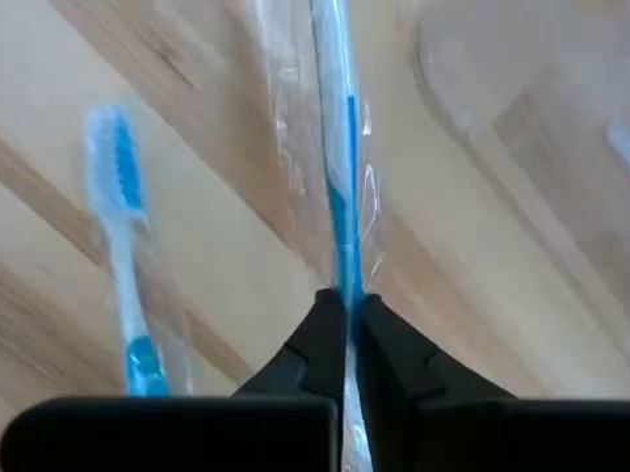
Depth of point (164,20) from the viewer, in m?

0.122

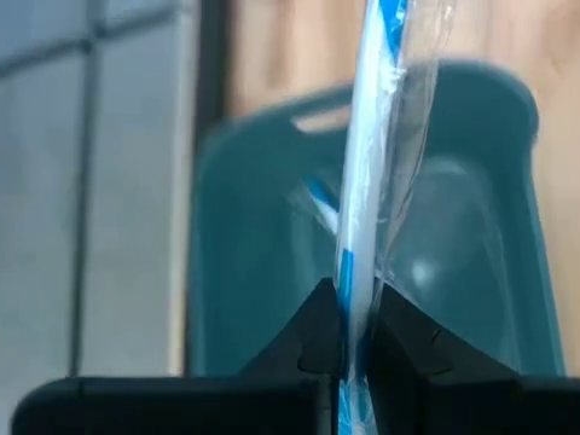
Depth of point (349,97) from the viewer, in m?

0.161

